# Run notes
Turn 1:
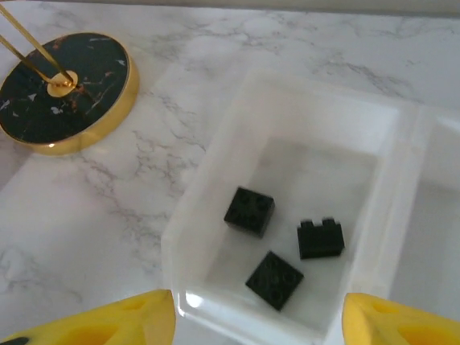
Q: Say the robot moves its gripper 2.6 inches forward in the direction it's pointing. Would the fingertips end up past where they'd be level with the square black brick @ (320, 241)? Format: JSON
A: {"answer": false}
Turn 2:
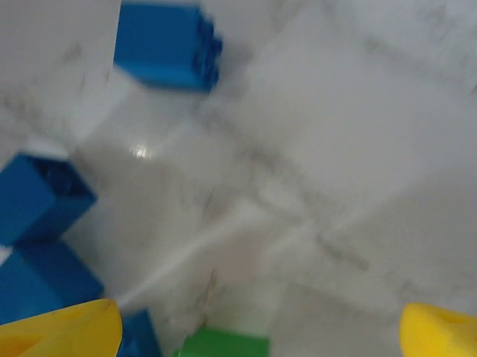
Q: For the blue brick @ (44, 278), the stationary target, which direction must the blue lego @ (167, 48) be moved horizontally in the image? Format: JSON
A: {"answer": "left"}
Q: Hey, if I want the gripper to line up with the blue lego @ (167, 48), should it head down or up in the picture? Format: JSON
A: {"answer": "up"}
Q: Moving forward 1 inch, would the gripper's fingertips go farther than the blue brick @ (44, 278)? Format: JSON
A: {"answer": false}
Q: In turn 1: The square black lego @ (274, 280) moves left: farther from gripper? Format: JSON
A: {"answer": false}
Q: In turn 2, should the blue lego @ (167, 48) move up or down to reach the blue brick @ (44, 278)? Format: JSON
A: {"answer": "down"}
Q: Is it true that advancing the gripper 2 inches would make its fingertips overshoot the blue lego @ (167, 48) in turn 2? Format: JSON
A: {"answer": false}
